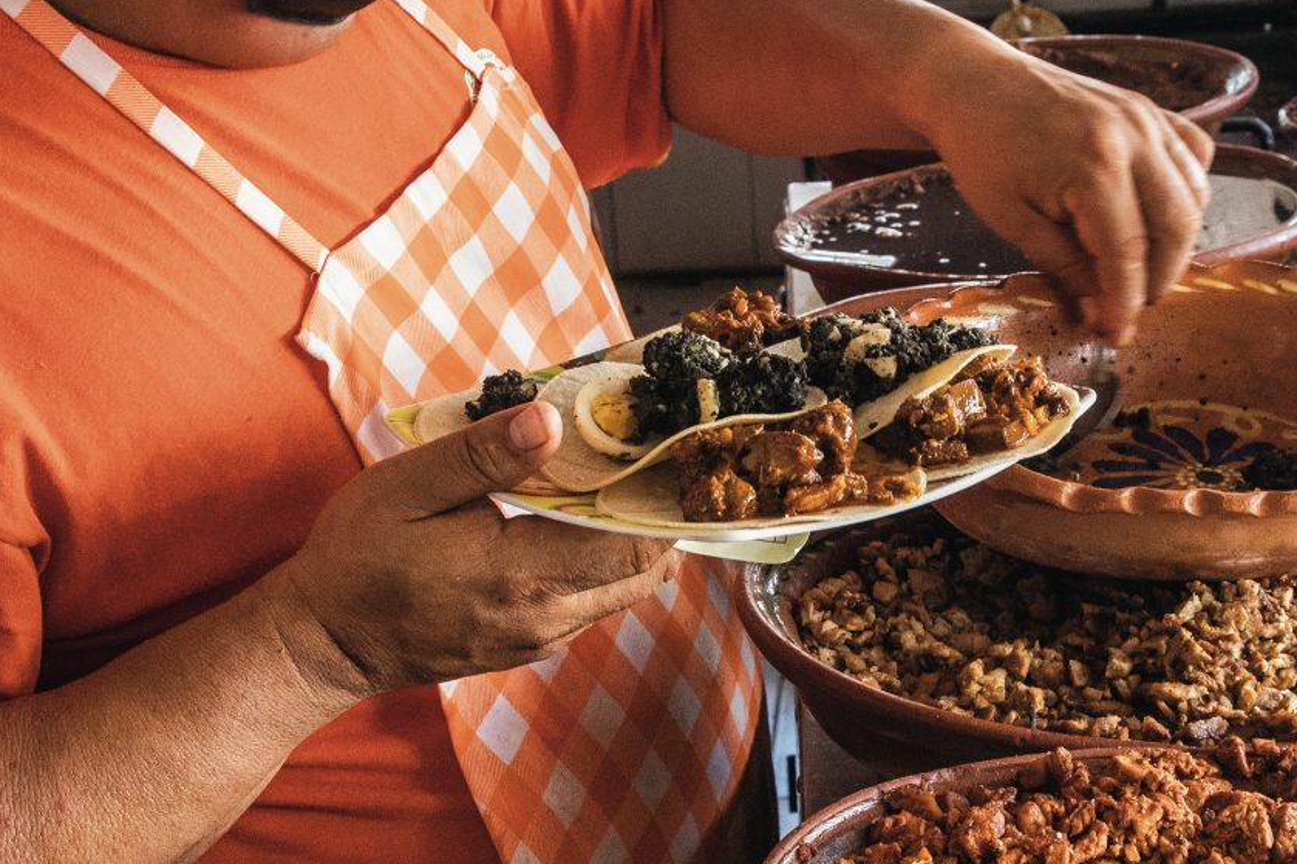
Along the viewing direction, how far away is the brown glazed bowl at (965, 734) in m? Roughly is fine.
0.90

What's the overall length of the plate of tacos at (770, 424) in m? Roughly is fine.
0.27

I'm wondering how far the plate of tacos at (770, 424) is from the brown glazed bowl at (965, 734). In m, please. Roughly is fine.
0.16

